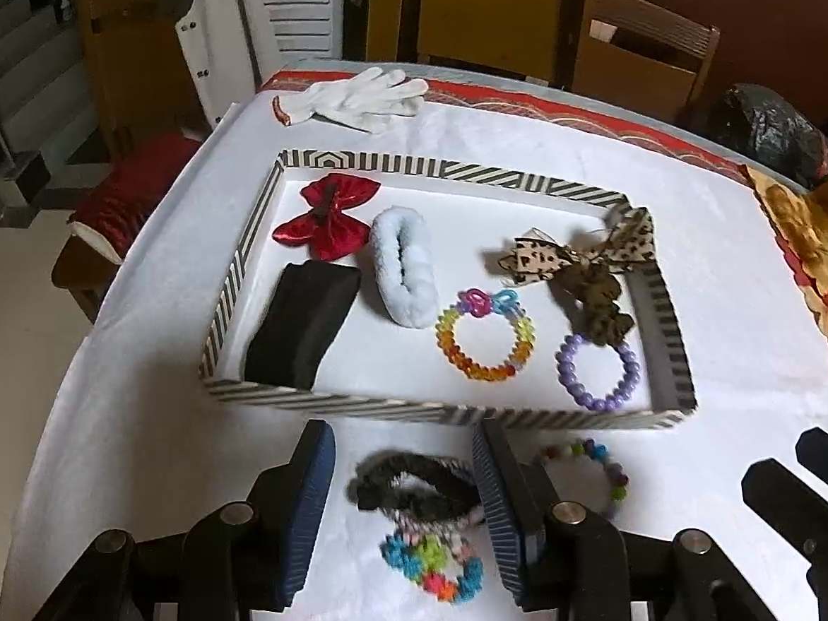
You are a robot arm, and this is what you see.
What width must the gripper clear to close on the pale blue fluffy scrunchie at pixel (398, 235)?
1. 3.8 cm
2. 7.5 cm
1
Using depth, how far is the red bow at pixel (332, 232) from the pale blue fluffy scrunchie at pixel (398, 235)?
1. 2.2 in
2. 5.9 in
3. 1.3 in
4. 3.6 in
1
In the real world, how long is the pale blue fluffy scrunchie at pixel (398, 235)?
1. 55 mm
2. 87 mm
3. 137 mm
2
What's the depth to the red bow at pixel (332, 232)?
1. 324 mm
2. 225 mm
1
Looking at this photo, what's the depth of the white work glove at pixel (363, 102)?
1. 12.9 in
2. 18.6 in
2
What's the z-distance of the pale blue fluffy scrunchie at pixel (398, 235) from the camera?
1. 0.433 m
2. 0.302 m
2
